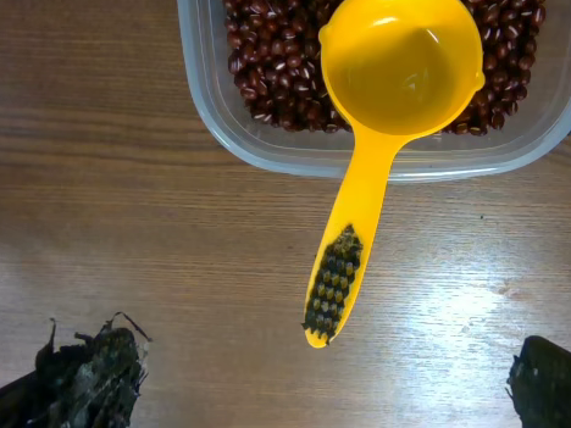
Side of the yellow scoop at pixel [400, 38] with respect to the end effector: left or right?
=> Right, no doubt.
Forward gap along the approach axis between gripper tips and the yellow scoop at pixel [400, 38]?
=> 10.3 cm from the fingertips.
